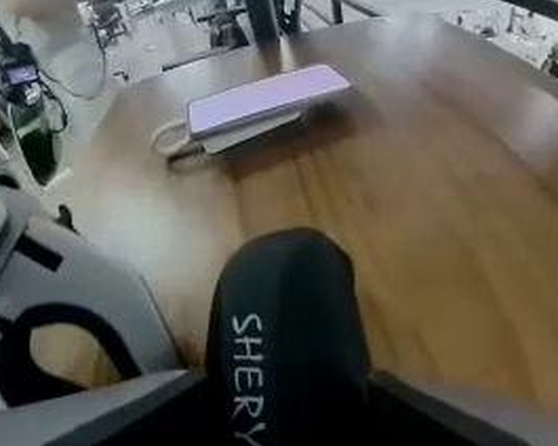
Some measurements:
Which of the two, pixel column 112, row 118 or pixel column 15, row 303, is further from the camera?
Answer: pixel column 112, row 118
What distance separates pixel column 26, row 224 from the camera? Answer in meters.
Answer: 0.098
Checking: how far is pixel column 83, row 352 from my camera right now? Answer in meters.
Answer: 0.184
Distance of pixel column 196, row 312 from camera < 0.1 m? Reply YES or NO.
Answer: NO
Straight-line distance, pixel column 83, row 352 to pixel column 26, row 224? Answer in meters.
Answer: 0.128
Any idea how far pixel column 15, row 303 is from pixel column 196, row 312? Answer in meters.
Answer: 0.105
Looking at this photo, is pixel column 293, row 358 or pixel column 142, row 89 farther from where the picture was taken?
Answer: pixel column 142, row 89
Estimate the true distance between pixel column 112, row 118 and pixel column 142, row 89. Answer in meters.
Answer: 0.100
